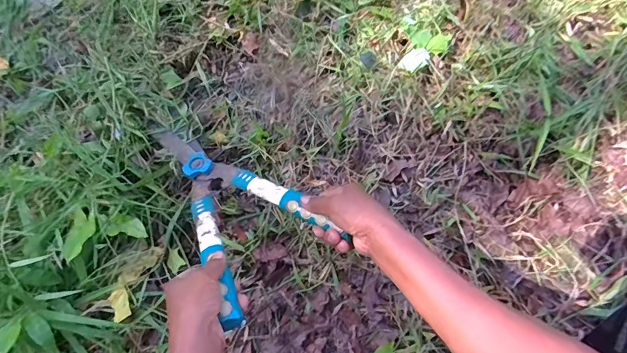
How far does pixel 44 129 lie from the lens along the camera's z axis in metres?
0.718

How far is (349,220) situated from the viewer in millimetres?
419

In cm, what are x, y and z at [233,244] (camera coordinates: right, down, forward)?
(-13.5, 11.5, 66.3)

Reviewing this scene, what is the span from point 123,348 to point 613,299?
28.52 inches

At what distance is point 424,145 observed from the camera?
2.259 ft

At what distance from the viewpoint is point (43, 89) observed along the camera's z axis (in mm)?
716

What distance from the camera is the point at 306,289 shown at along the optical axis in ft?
2.095

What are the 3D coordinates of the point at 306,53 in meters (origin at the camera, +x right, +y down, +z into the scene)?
(-0.014, -0.239, 0.761)

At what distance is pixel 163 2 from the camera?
771 mm

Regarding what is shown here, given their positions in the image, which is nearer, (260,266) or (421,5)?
(260,266)

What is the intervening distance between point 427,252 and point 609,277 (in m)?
0.422

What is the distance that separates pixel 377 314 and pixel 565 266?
0.287 metres

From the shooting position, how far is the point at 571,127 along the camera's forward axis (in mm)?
666

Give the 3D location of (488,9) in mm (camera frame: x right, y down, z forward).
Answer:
(342, -326, 769)

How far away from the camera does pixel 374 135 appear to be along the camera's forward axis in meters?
0.714

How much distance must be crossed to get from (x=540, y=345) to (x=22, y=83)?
97.7cm

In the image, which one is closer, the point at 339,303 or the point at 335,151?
the point at 339,303

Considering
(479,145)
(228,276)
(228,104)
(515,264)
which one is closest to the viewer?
(228,276)

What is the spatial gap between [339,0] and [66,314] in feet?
2.370

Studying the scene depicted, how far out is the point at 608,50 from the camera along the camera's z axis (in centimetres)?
71.7

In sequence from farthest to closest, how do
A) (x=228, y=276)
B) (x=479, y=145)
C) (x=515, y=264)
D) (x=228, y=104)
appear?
(x=228, y=104), (x=479, y=145), (x=515, y=264), (x=228, y=276)

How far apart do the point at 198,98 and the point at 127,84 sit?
0.423ft

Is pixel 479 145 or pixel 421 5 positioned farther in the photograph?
pixel 421 5
